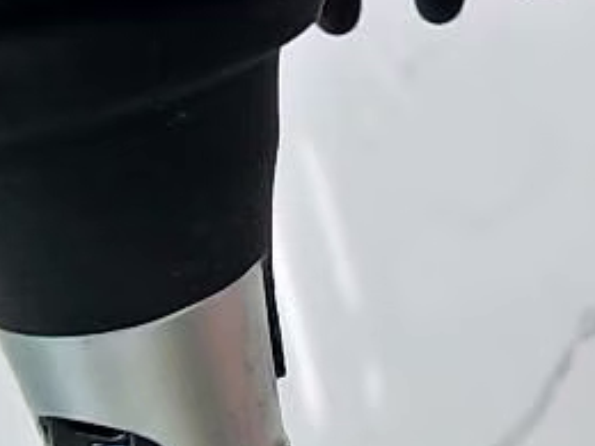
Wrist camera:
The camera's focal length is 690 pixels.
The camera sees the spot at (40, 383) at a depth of 7.9cm.
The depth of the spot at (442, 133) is 53.6cm.
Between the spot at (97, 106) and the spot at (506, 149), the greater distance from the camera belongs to the spot at (506, 149).
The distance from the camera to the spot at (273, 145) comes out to 7.4cm.
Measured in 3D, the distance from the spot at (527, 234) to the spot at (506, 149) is 6.7cm.
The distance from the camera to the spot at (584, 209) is 48.9cm.
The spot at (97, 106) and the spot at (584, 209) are 48.7cm apart.
